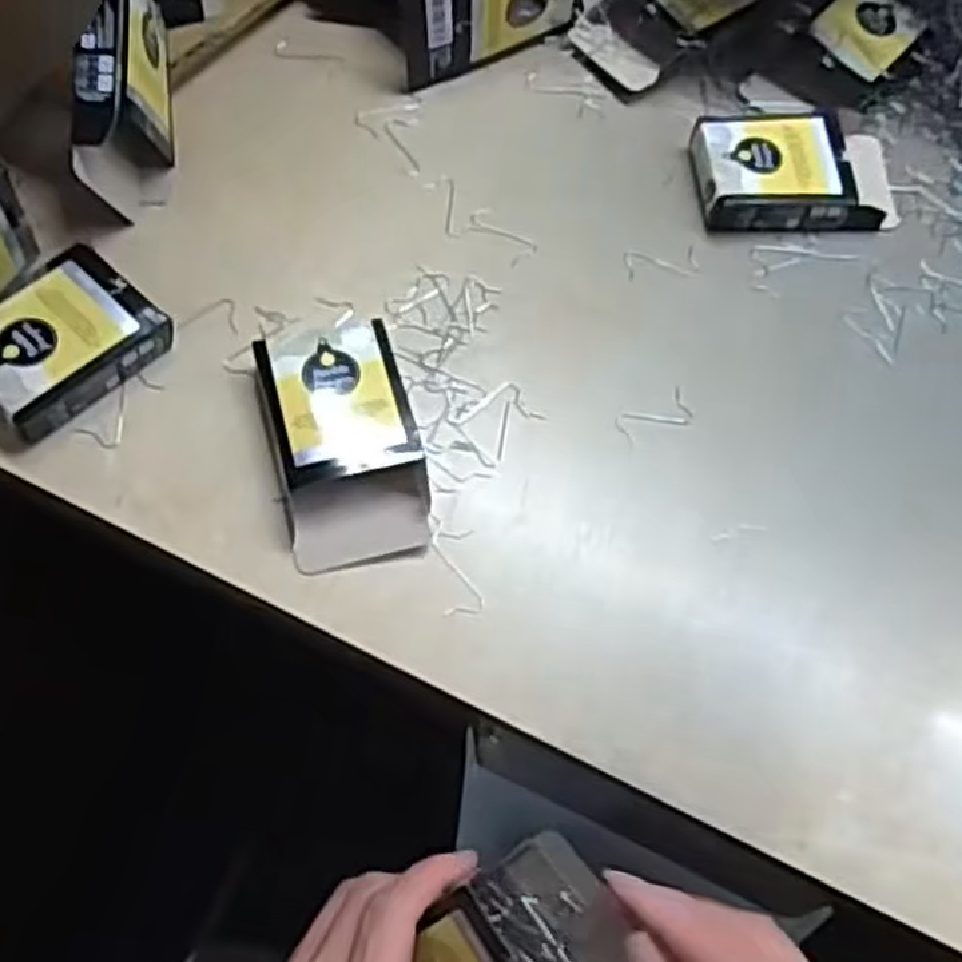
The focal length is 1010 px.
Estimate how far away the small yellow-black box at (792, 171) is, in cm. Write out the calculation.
Edge pixels: (691, 171), (886, 171)
True size ≈ 9.7 cm
Size in the image = 886 - 691 = 195 px
Depth = focal length × true size / size in the image = 1010 × 9.7 / 195 = 50.2 cm
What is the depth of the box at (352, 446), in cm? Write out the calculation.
Edge pixels: (316, 332), (366, 563)
True size ≈ 9.7 cm
Size in the image = √((366 - 316)² + (563 - 332)²) = 236 px
Depth = focal length × true size / size in the image = 1010 × 9.7 / 236 = 41.5 cm
